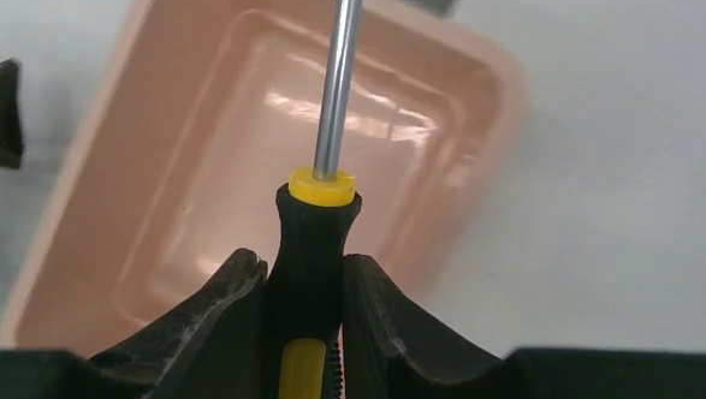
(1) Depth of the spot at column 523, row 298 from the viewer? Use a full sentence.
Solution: The camera depth at the spot at column 523, row 298 is 16.2 inches.
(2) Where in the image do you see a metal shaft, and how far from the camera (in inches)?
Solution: column 339, row 40, 4.8 inches
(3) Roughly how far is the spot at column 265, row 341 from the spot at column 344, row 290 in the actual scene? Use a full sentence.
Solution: distance from the spot at column 265, row 341 to the spot at column 344, row 290 is roughly 0.9 inches
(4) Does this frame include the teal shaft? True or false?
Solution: false
